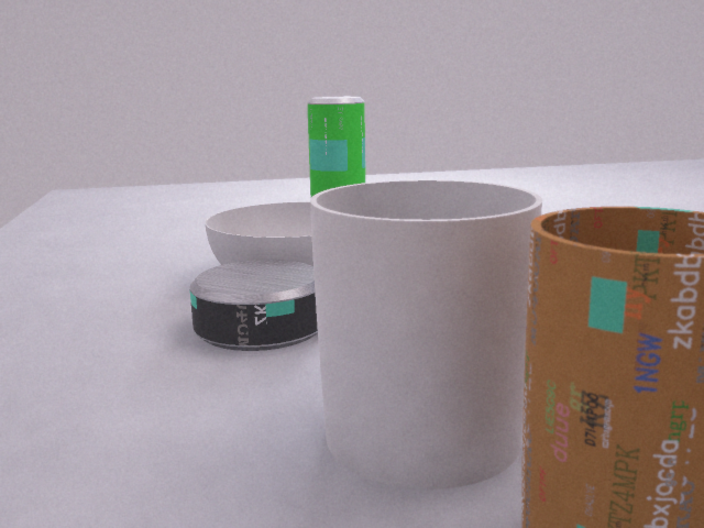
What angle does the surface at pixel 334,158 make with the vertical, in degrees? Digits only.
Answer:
0
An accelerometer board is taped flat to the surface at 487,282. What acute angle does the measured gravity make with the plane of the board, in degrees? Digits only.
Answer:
1
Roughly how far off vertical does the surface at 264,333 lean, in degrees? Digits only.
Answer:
0
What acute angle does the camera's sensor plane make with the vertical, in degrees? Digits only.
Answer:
16
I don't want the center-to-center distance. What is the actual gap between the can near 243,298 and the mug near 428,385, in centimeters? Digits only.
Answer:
5
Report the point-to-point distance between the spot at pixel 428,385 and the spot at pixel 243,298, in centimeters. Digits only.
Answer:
17
